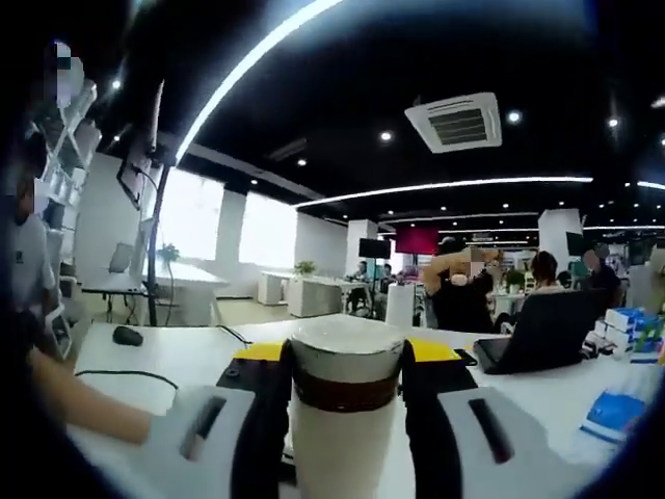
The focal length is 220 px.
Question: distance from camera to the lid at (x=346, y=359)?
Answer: 8.4 centimetres

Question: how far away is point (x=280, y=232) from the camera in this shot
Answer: 563.8 centimetres

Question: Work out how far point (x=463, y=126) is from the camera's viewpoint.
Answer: 196.5 centimetres

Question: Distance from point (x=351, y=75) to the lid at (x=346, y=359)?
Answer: 256.0 centimetres

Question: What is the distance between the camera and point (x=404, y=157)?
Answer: 341.4 centimetres

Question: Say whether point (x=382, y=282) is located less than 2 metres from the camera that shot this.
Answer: no

